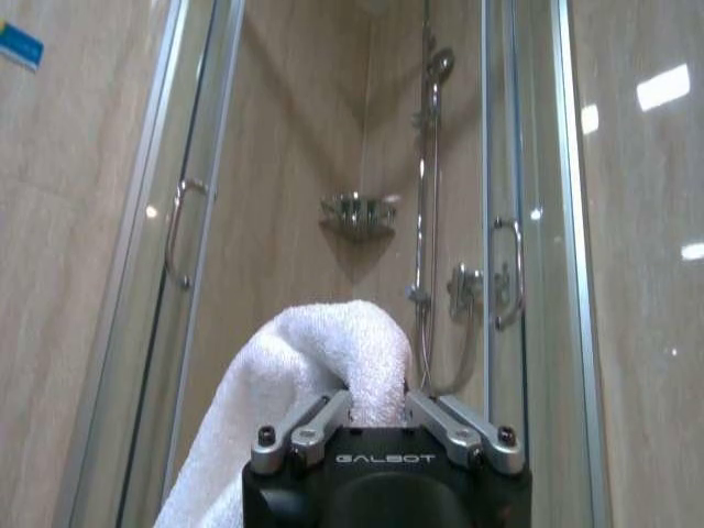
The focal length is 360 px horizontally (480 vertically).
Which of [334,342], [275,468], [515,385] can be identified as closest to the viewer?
[275,468]

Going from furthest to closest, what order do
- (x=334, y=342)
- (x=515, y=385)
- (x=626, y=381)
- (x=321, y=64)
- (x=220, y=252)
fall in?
1. (x=321, y=64)
2. (x=220, y=252)
3. (x=626, y=381)
4. (x=515, y=385)
5. (x=334, y=342)

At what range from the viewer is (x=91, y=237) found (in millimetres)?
904

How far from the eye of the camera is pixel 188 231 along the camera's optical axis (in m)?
0.666

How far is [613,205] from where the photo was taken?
903 mm

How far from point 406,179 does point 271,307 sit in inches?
25.34

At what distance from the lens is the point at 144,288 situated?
94.0 centimetres

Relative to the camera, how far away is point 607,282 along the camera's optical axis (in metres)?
0.880

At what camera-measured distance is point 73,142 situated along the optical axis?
0.901m

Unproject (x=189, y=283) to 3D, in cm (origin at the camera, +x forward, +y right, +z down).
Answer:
(65.3, -30.4, 2.6)

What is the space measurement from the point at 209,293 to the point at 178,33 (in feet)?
1.929

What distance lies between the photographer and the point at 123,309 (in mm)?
899

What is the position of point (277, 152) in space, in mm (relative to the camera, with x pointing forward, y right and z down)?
(1325, -290, -311)

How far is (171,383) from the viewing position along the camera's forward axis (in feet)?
2.033

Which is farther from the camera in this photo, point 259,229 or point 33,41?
point 259,229

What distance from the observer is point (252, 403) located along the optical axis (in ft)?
0.726

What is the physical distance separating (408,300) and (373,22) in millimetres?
1112

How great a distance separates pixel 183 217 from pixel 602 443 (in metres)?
0.957

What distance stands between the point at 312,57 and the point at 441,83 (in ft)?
1.767

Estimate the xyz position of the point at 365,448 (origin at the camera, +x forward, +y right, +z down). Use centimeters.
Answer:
(13.8, 0.4, 5.3)

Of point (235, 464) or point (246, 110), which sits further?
point (246, 110)

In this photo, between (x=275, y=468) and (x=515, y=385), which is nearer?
(x=275, y=468)

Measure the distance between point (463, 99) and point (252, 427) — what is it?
4.228 ft
